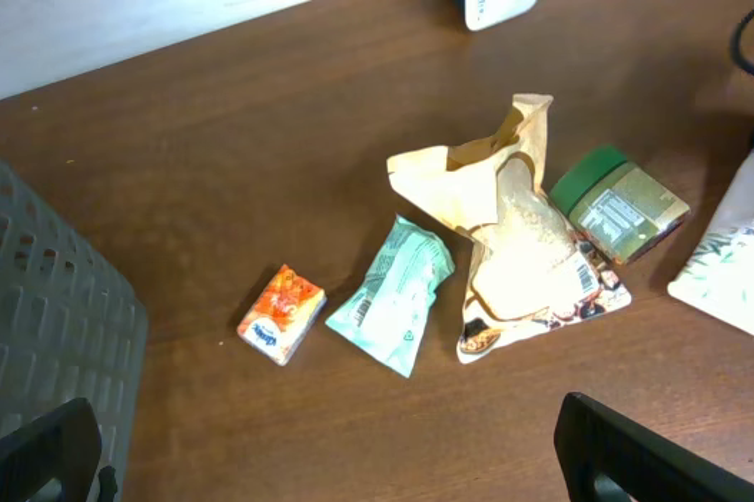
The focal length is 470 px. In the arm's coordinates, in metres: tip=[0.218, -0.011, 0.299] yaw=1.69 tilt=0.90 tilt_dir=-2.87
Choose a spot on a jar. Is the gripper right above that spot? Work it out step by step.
Jar: pixel (617, 205)
Going straight down, the gripper lands at: (399, 459)
Gap right in the image ≈ 0.181 m
Gap up in the image ≈ 0.181 m
Image right, in the arm's axes = (cos(yaw), sin(yaw)) = (cos(1.69), sin(1.69)) = (-0.119, 0.993)
Image up, in the arm's axes = (-sin(yaw), cos(yaw)) = (-0.993, -0.119)
Move = gap right × image right + gap up × image up = 0.181 × (-0.119, 0.993) + 0.181 × (-0.993, -0.119) = (-0.201, 0.158) m
Goal = tip + move = (0.218, -0.011) + (-0.201, 0.158) = (0.017, 0.147) m
Length of the move = √((-0.201)² + 0.158²) = 0.256 m
Lined up (within 0.02 m)? 0.256 ≥ 0.02, so no
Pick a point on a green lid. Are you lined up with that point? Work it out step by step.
Green lid: pixel (604, 159)
Going straight down, the gripper lands at: (399, 459)
Gap right in the image ≈ 0.180 m
Gap up in the image ≈ 0.222 m
Image right, in the arm's axes = (cos(yaw), sin(yaw)) = (cos(1.69), sin(1.69)) = (-0.119, 0.993)
Image up, in the arm's axes = (-sin(yaw), cos(yaw)) = (-0.993, -0.119)
Move = gap right × image right + gap up × image up = 0.180 × (-0.119, 0.993) + 0.222 × (-0.993, -0.119) = (-0.242, 0.152) m
Goal = tip + move = (0.218, -0.011) + (-0.242, 0.152) = (-0.024, 0.141) m
Length of the move = √((-0.242)² + 0.152²) = 0.286 m
Lined up (within 0.02 m)? 0.286 ≥ 0.02, so no
